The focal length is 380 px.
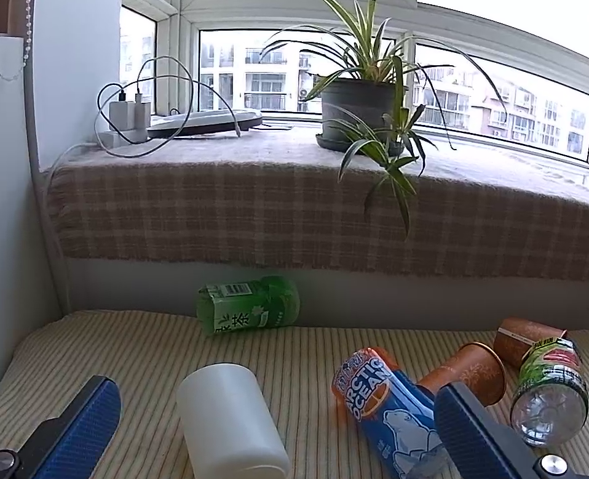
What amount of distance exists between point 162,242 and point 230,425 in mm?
295

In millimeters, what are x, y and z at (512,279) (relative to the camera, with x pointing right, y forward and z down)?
(328, 501, 51)

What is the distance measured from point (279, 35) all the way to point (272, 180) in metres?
0.838

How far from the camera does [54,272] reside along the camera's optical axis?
486mm

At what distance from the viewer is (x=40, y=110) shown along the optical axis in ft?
1.377

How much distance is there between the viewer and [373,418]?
0.279 m

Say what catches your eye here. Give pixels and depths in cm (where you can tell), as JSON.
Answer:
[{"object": "white cup", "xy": [233, 434], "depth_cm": 23.3}, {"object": "green tea bottle", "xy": [248, 304], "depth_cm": 43.1}, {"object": "blue Arctic Ocean bottle", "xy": [390, 415], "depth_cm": 26.9}, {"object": "potted plant", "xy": [365, 101], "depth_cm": 53.9}, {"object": "orange cup", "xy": [463, 372]}]

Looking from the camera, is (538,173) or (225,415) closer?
(225,415)

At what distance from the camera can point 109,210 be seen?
1.495 feet

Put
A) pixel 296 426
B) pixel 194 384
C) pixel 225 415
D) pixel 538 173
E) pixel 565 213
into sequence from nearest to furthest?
1. pixel 225 415
2. pixel 194 384
3. pixel 296 426
4. pixel 565 213
5. pixel 538 173

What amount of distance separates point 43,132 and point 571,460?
75.6cm

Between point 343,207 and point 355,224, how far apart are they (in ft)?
0.087

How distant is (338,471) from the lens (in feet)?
0.891

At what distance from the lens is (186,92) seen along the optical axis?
108.4cm

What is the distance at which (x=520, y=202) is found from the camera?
0.457m

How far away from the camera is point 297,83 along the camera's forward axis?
114.2 cm

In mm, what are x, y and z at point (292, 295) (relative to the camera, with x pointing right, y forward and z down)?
(-2, 460, 68)

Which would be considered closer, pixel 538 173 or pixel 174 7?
pixel 538 173
